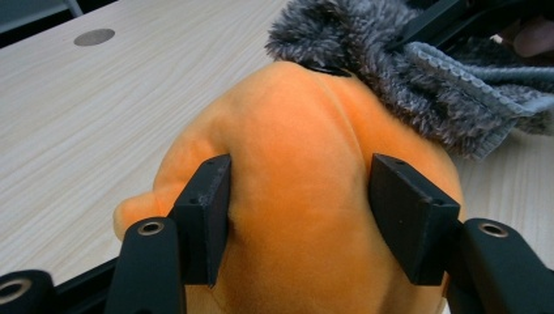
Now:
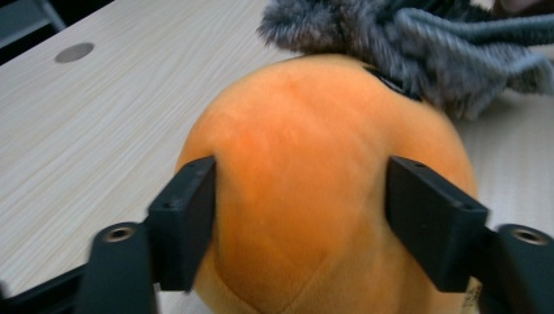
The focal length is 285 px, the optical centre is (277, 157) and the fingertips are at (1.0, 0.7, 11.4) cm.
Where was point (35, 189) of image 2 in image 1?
[40, 170]
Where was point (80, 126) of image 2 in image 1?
[93, 110]
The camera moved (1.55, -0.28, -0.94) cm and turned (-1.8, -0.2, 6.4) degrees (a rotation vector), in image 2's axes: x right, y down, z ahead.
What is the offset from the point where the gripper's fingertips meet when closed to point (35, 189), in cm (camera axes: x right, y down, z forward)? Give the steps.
In image 1: (40, 170)
Lens distortion: small
With the camera's turn undone = (40, 170) rotated by (1.8, 0.2, -6.4) degrees = (45, 187)
Parallax in x = 45 - 35 = 10 px
Pixels from centre = 45 - 277 = -232 px
Depth = (focal length · move right - pixels from centre · move ahead) / parallax = (285 · 1.55 - (-232) · (-0.94)) / 10 = (441.75 - 218.08) / 10 = 223.67 / 10 = 22.4 cm
Right of the camera ≈ -19.2 cm
Down from the camera ≈ 2.5 cm
Offset = (right, down, depth) - fingertips = (-19.2, 2.5, 22.4) - (1.0, 0.7, 11.4) = (-20.2, 1.8, 11.0) cm
Would the fingertips close on that exact spot? no
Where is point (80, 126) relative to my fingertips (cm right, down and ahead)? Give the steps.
In image 1: (93, 110)
Lens distortion: small
With the camera's turn undone = (93, 110) rotated by (1.8, 0.2, -6.4) degrees = (89, 122)
Parallax in x = 89 - 80 = 9 px, too small to triangulate
Estimated depth ≈ 26.8 cm
Right of the camera ≈ -18.7 cm
Down from the camera ≈ -3.0 cm
Offset = (right, down, depth) - fingertips = (-18.7, -3.0, 26.8) - (1.0, 0.7, 11.4) = (-19.7, -3.7, 15.4) cm
Would the fingertips close on that exact spot? no
